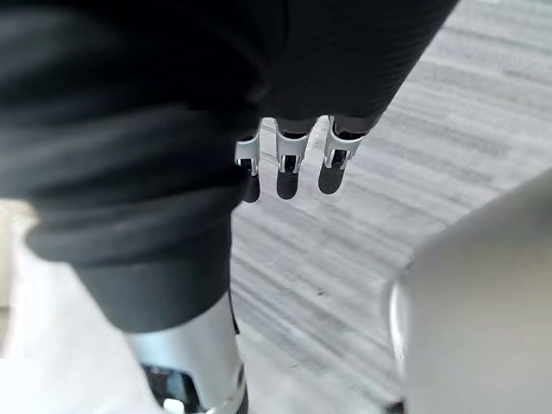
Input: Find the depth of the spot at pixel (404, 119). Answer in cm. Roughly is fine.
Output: ~57 centimeters
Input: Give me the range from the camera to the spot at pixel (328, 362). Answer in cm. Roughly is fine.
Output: ~54 centimeters
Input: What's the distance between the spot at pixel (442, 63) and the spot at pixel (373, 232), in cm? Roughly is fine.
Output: ~40 centimeters
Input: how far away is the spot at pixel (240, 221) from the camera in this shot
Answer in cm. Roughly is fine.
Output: ~67 centimeters
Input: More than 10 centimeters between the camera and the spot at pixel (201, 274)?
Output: no
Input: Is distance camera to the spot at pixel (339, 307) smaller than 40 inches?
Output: yes
